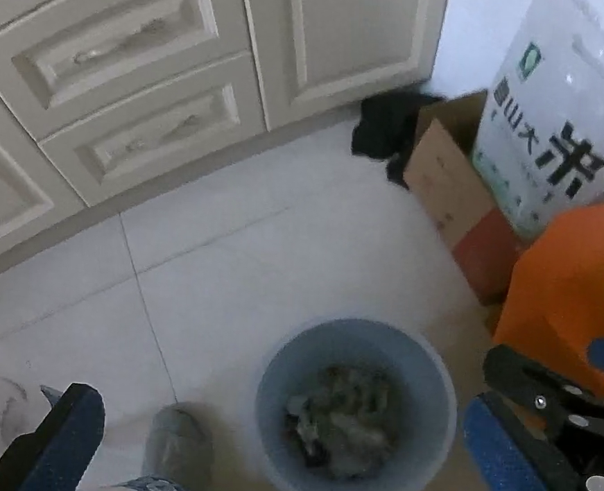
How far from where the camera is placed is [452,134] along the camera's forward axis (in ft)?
2.334

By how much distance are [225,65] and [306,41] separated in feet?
0.494

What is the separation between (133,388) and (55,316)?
0.244 metres

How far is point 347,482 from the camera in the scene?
0.594 m

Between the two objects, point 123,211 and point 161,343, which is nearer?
point 161,343

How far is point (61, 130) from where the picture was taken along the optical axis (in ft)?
2.045

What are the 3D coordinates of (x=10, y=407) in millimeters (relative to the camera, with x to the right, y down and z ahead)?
(-218, 119, 258)

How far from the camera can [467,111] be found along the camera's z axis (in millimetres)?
715

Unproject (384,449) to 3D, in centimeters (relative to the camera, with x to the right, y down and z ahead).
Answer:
(13.3, 31.9, 62.5)

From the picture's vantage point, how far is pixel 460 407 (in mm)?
694

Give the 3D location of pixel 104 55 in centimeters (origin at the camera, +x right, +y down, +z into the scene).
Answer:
(-28.6, -28.4, 55.3)

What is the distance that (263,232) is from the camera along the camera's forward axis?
862 millimetres

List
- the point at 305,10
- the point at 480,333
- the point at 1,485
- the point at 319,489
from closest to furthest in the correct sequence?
1. the point at 1,485
2. the point at 319,489
3. the point at 305,10
4. the point at 480,333

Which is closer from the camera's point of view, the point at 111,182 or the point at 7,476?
the point at 7,476

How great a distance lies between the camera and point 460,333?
757 mm

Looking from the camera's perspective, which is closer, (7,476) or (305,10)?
(7,476)

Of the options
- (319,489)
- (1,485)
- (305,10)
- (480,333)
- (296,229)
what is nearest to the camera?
(1,485)

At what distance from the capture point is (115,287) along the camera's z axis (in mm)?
822

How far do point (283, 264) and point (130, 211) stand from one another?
0.361 meters

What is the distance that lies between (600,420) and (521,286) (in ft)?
1.232

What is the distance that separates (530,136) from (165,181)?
0.694 m

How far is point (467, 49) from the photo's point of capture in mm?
761

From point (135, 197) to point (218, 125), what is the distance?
247 millimetres
